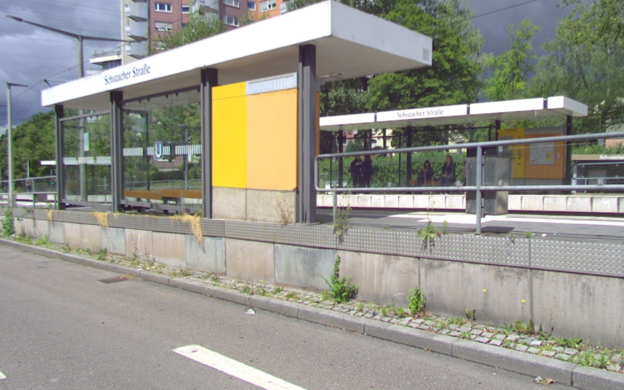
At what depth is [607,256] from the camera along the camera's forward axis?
3691 mm

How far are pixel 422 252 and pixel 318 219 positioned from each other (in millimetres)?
1959

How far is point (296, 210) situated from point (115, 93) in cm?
606

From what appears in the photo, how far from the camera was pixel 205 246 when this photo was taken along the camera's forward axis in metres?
7.95

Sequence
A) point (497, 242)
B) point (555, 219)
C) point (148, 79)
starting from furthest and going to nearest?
1. point (148, 79)
2. point (555, 219)
3. point (497, 242)

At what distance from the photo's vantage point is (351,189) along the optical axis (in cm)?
569

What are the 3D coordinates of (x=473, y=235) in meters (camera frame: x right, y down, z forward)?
(1.57, 0.38, 4.52)

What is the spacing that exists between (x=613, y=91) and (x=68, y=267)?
111ft

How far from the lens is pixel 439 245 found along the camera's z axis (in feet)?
15.7

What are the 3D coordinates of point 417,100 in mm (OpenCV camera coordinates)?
(8011, -6938, 35409)

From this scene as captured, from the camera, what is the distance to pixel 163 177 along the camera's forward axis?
60465 mm

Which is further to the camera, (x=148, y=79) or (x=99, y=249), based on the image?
(x=99, y=249)

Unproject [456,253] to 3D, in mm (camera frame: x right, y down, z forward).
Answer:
(1438, 562, 4653)

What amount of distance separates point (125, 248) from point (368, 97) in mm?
28888

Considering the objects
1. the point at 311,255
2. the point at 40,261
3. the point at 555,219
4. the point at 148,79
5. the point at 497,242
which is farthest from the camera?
the point at 40,261

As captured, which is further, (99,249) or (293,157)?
(99,249)

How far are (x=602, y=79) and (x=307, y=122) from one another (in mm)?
37531

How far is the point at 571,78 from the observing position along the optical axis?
3208cm

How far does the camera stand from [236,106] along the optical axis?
7282mm

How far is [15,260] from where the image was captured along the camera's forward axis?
37.5ft

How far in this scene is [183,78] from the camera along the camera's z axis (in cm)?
880

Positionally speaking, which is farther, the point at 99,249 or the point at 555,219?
the point at 99,249

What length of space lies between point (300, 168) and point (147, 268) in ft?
12.9
